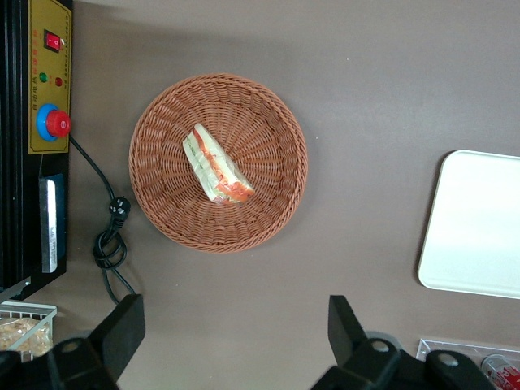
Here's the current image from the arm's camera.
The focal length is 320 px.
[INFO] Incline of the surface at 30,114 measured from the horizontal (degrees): 89
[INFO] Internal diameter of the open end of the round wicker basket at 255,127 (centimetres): 27.2
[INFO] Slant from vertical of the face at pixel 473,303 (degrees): 90
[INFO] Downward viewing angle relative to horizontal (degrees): 81
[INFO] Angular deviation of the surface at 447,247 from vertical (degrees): 89
